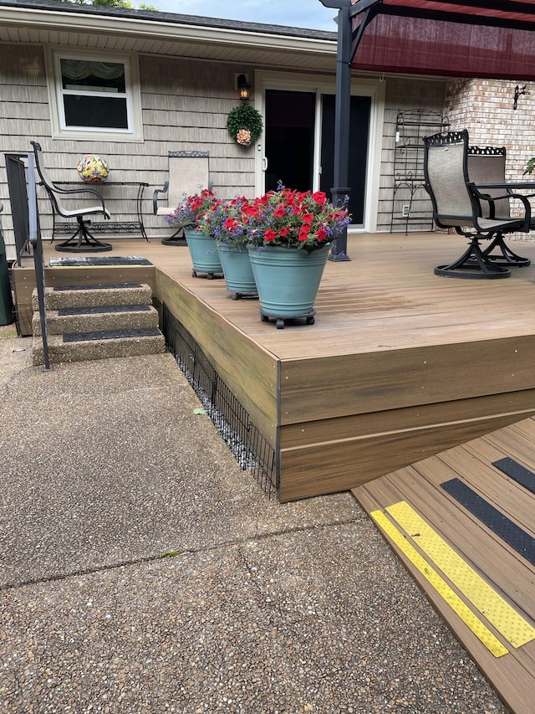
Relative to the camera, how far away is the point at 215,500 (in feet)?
6.35

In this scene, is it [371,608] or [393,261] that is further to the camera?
[393,261]

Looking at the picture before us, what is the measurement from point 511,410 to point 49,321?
286 cm

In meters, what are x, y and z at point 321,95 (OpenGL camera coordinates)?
(0.70, 3.37, -6.91)

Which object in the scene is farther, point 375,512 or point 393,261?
point 393,261

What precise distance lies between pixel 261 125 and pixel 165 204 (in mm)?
1568

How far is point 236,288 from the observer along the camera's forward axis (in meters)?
2.79

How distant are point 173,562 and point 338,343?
94 cm

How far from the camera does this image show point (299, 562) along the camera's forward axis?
5.29ft

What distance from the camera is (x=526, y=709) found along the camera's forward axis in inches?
44.5

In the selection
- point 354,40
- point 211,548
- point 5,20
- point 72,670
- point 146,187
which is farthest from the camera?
point 146,187

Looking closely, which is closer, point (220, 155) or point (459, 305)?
point (459, 305)

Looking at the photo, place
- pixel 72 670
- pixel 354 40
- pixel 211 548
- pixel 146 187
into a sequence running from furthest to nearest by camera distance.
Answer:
pixel 146 187
pixel 354 40
pixel 211 548
pixel 72 670

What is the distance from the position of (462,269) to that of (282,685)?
3309 millimetres

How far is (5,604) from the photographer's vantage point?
1432mm

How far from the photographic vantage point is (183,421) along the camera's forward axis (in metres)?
2.63

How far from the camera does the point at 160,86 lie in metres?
6.21

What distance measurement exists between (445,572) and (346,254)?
361 centimetres

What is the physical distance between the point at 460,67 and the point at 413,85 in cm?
240

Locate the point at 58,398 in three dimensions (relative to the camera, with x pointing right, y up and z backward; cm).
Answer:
(-113, -22, -290)

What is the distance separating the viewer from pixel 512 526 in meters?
1.62

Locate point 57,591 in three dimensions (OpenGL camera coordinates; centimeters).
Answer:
(-58, -65, -148)

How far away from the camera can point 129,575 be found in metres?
1.54
